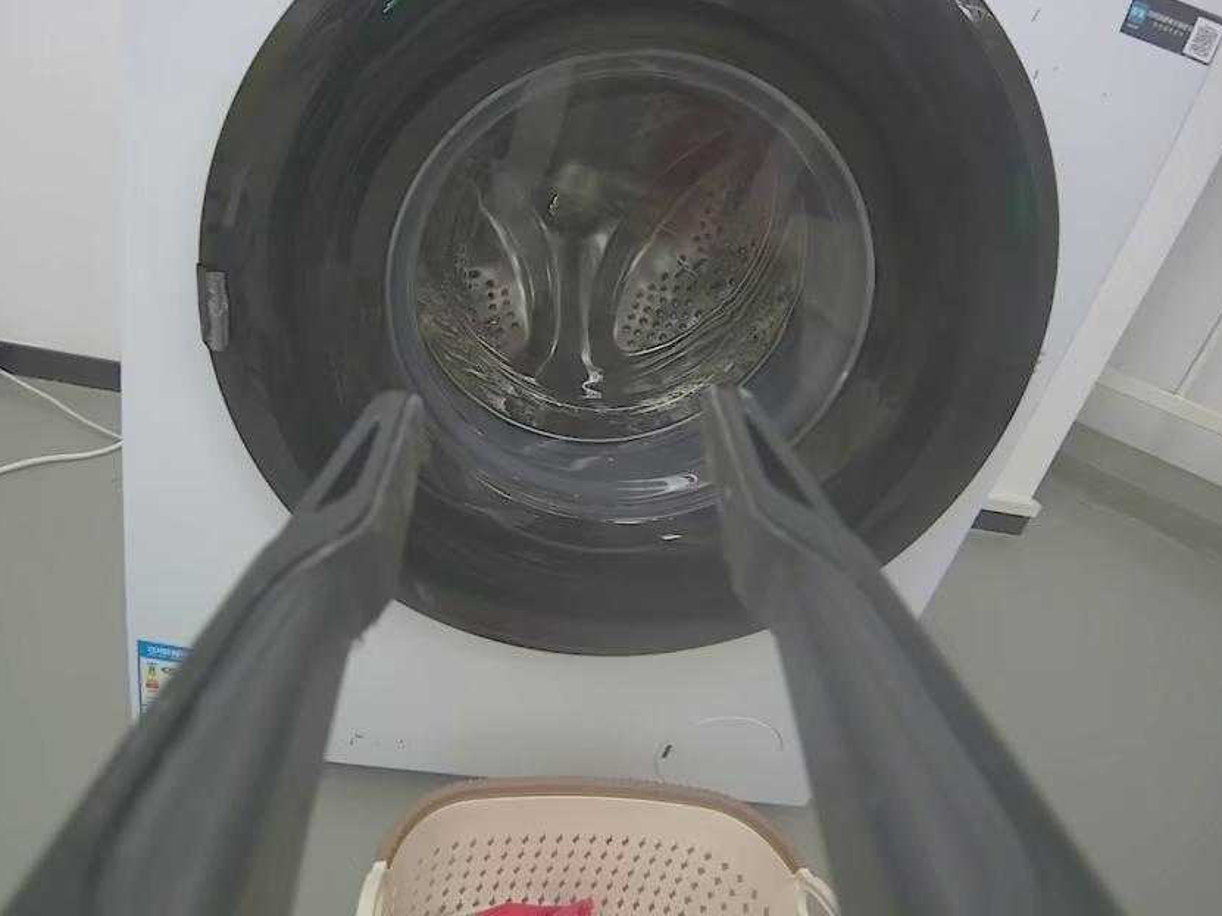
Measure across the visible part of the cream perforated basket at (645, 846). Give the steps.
True size: about 28.4 cm
Edges: (383, 846), (790, 846)
Size in pixels = 790 - 383 = 407 px
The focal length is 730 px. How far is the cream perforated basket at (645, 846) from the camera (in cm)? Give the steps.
Depth = focal length * true size / size in pixels = 730 * 28.4 / 407 = 50.9 cm
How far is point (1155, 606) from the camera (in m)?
1.20
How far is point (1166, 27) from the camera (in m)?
0.40
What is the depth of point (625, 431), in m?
0.55
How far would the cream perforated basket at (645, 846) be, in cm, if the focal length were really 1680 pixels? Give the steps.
Depth = focal length * true size / size in pixels = 1680 * 28.4 / 407 = 117.2 cm
